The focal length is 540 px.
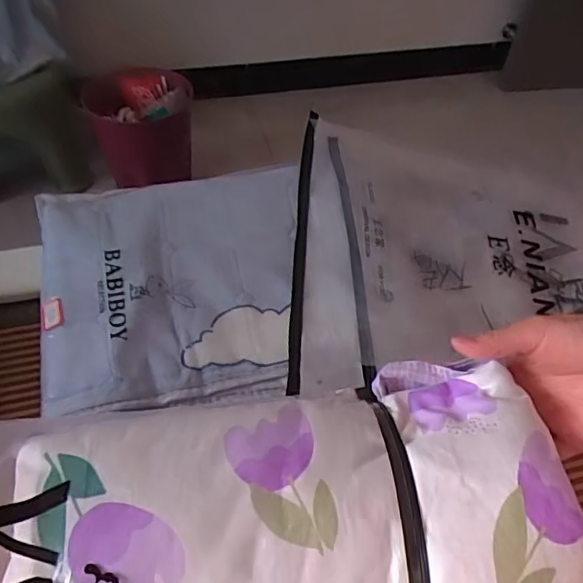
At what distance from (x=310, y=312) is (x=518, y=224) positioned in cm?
27.7

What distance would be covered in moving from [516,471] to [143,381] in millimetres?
298

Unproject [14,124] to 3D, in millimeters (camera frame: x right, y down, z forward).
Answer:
(-646, -390, 1265)

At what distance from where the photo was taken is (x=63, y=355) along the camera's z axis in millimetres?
468

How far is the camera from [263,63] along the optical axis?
183.1cm

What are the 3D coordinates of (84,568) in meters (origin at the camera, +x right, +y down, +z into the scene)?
(-0.113, 0.150, 0.294)

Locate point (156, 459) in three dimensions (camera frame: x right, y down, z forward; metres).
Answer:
(-0.083, 0.103, 0.332)

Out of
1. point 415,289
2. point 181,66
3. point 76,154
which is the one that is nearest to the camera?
point 415,289

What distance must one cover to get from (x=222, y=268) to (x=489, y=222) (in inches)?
11.86

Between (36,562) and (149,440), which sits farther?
(149,440)

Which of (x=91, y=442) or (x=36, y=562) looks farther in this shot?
(x=91, y=442)

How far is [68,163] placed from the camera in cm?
141.2

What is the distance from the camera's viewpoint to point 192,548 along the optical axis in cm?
29.8

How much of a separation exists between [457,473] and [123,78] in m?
1.30

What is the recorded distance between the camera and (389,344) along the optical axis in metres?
0.48

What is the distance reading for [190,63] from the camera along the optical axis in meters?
1.75

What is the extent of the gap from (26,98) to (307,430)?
1.26 meters

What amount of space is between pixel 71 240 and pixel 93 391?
163mm

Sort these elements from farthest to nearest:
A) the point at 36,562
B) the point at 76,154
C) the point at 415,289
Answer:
the point at 76,154, the point at 415,289, the point at 36,562

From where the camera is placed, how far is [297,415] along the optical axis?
36.2 cm

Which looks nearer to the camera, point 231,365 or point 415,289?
point 231,365

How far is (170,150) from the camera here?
127.8cm

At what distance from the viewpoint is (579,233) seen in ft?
2.08
